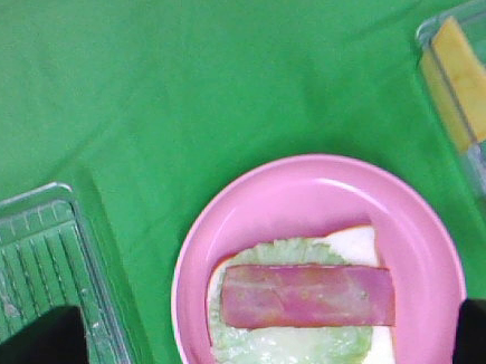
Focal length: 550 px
(1) Sideways and up-down adjustment to point the claw at the cheese at column 456, row 69 (cm)? Number only. Count right and up as positive.
Solution: +13.4, +1.8
(2) How far does the hand have to reach forward to get level with the plate at column 312, row 193 (cm)? Number only.
Solution: 29.6
(3) Is the cheese at column 456, row 69 still farther away than 70 centimetres along the line the tool tip is pointing? Answer yes or no.
Solution: no
(4) Relative to my fingertips, how far to the side is the plate at column 312, row 193 (cm)? Number only. Positive means right.
Solution: +3.7
